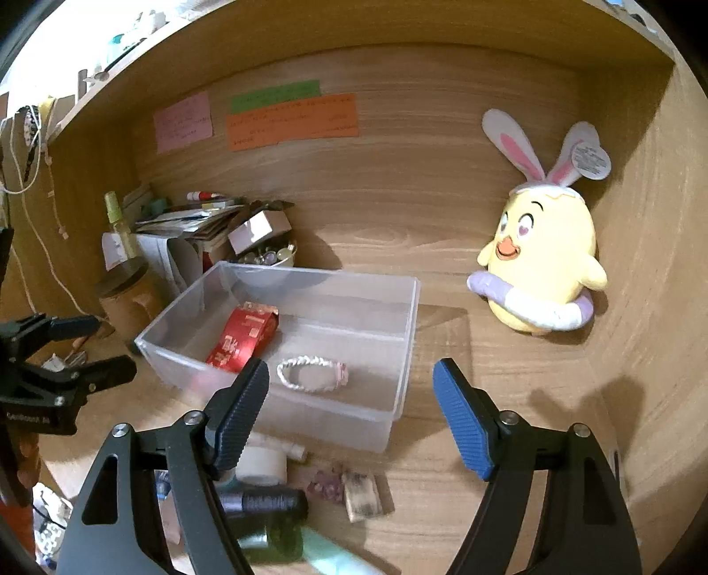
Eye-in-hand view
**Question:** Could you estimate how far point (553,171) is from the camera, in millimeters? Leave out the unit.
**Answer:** 233

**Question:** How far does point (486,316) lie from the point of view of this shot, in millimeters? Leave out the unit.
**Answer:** 324

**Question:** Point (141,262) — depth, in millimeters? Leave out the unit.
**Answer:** 276

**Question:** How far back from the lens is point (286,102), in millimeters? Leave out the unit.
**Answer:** 314

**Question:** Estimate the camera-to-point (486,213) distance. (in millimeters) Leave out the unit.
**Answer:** 347

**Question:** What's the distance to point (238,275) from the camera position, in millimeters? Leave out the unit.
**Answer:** 335

